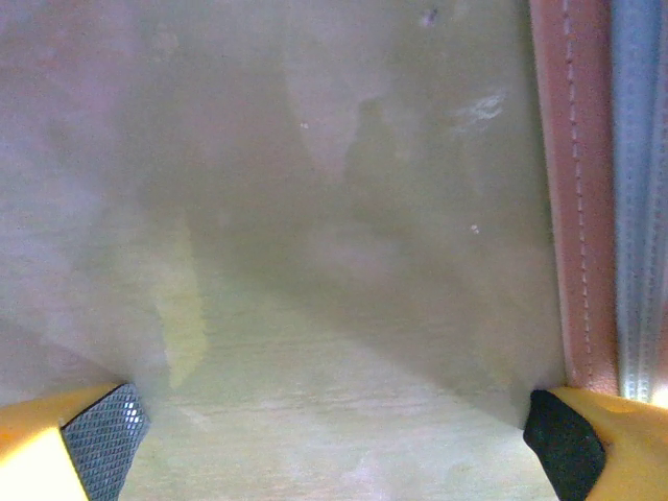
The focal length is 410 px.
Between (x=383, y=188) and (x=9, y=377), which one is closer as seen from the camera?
(x=383, y=188)

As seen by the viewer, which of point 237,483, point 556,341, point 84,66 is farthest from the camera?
point 237,483

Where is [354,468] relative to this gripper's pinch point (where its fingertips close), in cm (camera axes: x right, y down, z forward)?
(0.4, 2.3, 0.4)

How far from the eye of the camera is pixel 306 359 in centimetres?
8.5

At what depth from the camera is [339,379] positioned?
0.285 feet

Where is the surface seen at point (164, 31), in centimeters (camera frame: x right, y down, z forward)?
(-2.5, -3.2, 5.9)

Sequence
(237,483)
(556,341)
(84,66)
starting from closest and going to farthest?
(84,66) < (556,341) < (237,483)

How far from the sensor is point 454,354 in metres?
0.083

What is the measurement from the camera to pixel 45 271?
3.03 inches

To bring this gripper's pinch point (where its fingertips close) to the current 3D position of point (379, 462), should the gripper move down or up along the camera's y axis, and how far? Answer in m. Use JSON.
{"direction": "down", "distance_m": 0.022}

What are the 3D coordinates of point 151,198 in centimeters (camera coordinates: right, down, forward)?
(-3.1, -0.9, 7.0)

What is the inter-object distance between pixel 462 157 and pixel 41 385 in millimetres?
99

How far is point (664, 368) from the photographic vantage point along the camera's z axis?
8.1 centimetres

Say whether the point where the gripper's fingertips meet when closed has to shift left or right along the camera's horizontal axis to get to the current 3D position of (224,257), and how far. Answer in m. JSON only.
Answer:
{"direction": "left", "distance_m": 0.021}

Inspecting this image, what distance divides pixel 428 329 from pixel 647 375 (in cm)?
4.6

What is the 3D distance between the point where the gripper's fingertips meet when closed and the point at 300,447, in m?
0.019

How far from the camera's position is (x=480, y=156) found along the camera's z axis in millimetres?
66

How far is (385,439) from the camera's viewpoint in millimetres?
95

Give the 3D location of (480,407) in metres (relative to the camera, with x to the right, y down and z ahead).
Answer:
(0.032, 0.035, 0.090)

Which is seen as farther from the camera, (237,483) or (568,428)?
(237,483)

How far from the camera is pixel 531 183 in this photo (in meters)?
0.068

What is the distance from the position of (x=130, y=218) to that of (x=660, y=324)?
0.326 ft

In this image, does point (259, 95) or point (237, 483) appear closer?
point (259, 95)

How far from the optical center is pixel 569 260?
7.3 cm

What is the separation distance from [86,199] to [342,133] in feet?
0.150

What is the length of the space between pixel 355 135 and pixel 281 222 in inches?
0.77

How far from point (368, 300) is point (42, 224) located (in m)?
0.061
